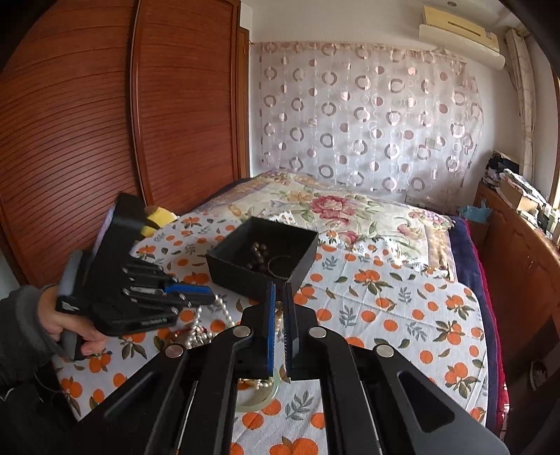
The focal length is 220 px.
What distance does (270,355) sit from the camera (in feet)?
0.238

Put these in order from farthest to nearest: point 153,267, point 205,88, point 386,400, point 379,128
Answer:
point 379,128
point 205,88
point 153,267
point 386,400

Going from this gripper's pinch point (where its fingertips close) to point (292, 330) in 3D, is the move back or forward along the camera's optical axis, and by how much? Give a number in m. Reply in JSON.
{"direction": "back", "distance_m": 0.049}

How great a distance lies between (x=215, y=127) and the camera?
3.732 feet

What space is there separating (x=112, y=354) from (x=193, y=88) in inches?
46.57

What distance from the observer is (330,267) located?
35.3 centimetres

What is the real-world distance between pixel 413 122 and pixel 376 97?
1.298ft

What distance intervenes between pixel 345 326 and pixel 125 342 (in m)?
0.302

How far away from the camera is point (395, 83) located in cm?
134.5

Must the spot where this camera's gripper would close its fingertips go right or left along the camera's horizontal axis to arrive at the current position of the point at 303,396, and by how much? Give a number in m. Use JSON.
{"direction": "right", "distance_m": 0.024}

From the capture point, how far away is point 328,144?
1.954 metres

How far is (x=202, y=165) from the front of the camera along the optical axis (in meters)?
1.145

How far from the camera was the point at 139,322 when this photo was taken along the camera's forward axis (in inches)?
5.52

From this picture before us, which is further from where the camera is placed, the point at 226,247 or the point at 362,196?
the point at 362,196

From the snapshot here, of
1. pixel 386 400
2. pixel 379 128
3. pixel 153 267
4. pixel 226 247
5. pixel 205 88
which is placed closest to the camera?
pixel 386 400

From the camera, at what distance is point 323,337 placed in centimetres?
7.5

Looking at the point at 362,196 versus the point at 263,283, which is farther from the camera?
the point at 362,196

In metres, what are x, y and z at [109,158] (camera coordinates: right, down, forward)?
(-0.710, -0.323, 0.648)

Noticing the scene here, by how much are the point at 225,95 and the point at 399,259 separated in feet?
4.312

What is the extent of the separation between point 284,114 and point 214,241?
2024 millimetres

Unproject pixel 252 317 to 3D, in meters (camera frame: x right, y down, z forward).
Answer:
(-0.012, 0.036, 0.091)

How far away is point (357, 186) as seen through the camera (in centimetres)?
202.6

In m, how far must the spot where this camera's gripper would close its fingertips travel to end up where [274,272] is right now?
0.203

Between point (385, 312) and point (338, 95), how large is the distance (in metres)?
2.029

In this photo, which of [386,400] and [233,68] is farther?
[233,68]

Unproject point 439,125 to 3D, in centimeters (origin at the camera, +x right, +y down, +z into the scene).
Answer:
(143.1, -98.2, 133.1)

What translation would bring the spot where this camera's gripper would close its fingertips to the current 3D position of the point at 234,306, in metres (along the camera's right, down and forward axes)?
(-0.064, 0.061, 0.157)
